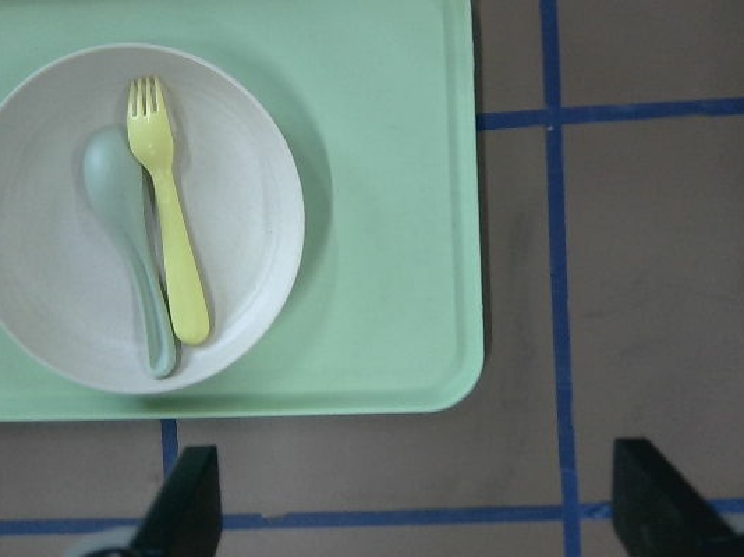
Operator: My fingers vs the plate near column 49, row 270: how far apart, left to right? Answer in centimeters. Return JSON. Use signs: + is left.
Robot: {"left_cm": 21.0}
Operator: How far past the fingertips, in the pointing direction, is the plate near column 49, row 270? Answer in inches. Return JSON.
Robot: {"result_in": 9.5}
